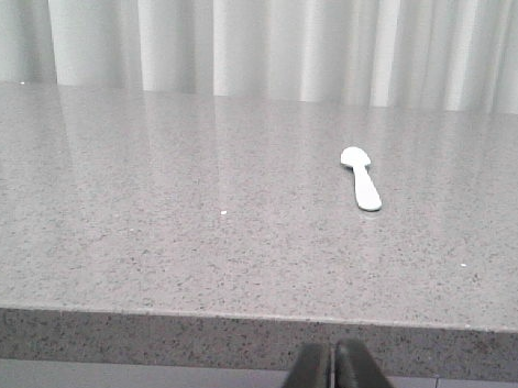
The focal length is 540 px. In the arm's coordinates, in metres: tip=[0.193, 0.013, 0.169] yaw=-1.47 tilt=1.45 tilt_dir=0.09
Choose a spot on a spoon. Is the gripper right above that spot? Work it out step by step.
Spoon: pixel (363, 175)
Spot straight below the gripper: below the picture
Offset right in the picture ≈ 0.054 m
Offset up in the picture ≈ 0.426 m
Picture right, in the arm's axes = (cos(yaw), sin(yaw)) = (cos(-1.47), sin(-1.47)) = (0.101, -0.995)
Picture up, in the arm's axes = (-sin(yaw), cos(yaw)) = (0.995, 0.101)
Move = offset right × picture right + offset up × picture up = 0.054 × (0.101, -0.995) + 0.426 × (0.995, 0.101) = (0.429, -0.011) m
New position = tip + move = (0.193, 0.013) + (0.429, -0.011) = (0.622, 0.002) m
Length of the move = √(0.429² + (-0.011)²) = 0.429 m
Lined up (within 0.02 m)? 0.429 ≥ 0.02, so no
